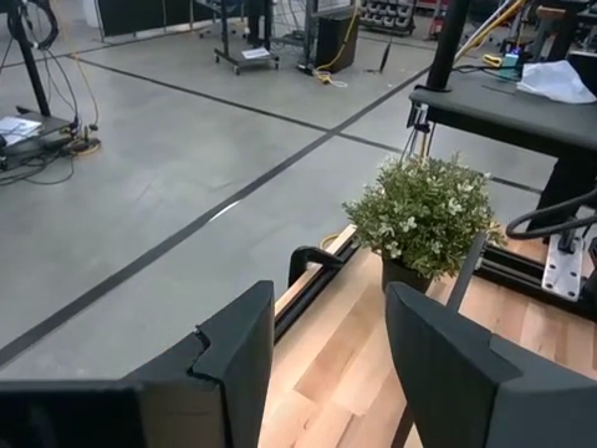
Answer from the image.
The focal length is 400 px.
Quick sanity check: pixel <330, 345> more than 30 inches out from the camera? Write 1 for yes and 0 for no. 0
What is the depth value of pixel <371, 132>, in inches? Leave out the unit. 124.5
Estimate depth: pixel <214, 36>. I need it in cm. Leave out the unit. 525.5
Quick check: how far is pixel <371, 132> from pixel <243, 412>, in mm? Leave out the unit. 3233
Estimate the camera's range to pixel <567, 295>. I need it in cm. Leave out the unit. 58.5
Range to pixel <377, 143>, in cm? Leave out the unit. 300.0
